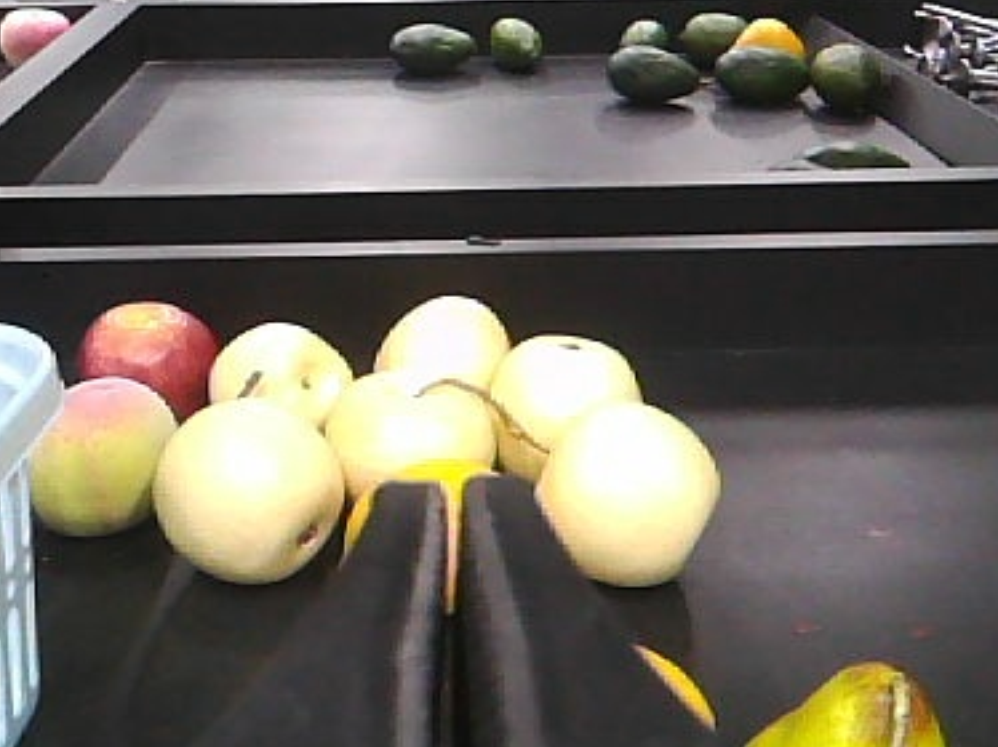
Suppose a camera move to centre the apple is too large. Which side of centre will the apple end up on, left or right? Right.
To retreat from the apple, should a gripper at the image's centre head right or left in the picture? Right.
